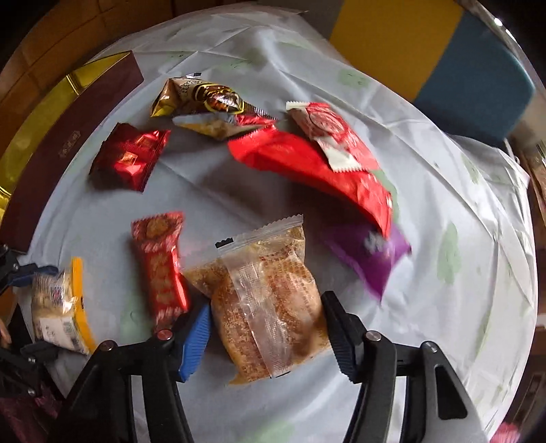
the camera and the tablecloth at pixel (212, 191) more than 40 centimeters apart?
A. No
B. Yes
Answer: A. No
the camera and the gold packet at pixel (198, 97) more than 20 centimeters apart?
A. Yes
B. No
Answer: B. No
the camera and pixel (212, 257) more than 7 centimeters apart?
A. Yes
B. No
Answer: A. Yes
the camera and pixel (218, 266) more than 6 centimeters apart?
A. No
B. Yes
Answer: B. Yes
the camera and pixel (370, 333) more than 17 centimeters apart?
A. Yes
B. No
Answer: B. No
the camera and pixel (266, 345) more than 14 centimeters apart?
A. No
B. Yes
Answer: A. No
